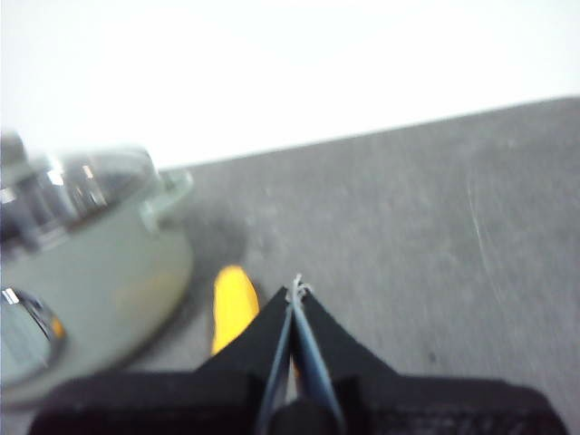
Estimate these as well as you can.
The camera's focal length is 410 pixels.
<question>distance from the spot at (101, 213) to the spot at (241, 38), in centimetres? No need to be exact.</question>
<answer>Around 48 centimetres, point to point.</answer>
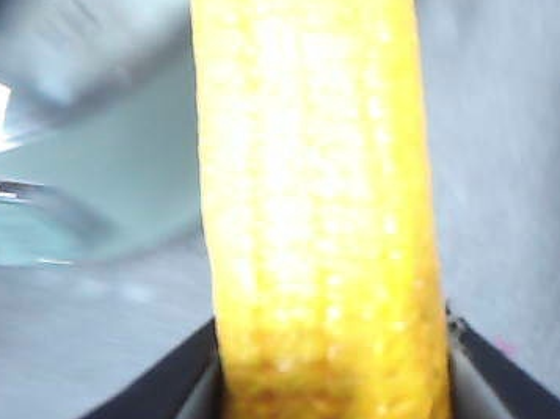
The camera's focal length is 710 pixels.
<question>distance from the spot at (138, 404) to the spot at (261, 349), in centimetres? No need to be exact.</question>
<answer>Around 2 centimetres, point to point.</answer>
